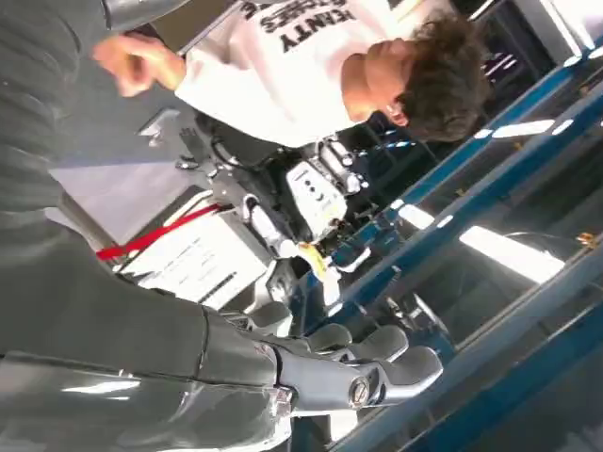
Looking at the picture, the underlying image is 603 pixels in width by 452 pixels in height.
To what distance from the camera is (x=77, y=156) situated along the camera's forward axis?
119.50 inches

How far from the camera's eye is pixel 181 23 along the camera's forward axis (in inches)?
12.33

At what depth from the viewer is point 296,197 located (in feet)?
6.855

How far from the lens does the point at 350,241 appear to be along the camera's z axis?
2.276m

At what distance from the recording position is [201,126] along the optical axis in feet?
6.969

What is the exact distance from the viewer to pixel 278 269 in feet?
17.866
